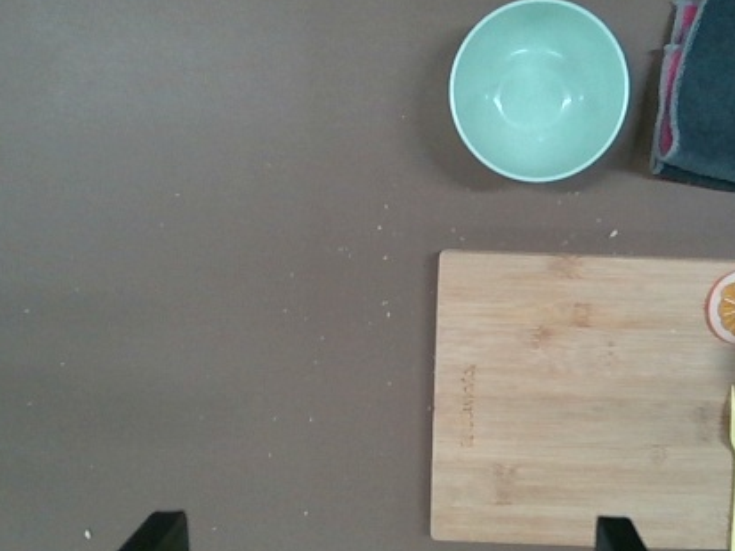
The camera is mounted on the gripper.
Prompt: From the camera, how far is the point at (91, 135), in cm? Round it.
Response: About 55 centimeters

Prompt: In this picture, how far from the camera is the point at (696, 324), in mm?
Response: About 499 millimeters

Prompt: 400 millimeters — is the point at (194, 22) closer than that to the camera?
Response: No

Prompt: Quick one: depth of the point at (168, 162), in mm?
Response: About 546 millimeters

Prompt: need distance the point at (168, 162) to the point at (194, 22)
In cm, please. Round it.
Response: About 11 centimeters

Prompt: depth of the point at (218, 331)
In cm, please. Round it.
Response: About 56 centimeters

